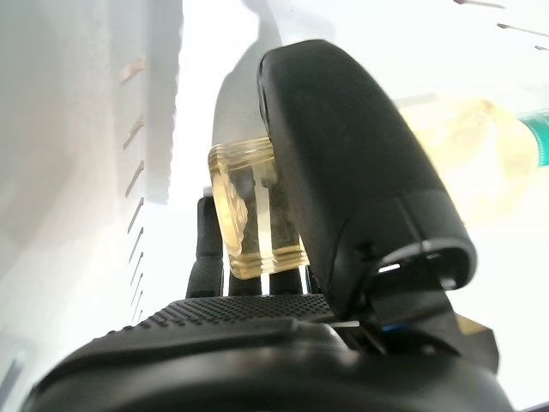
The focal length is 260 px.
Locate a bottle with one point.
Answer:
(258, 211)

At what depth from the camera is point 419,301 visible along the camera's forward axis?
4.7cm
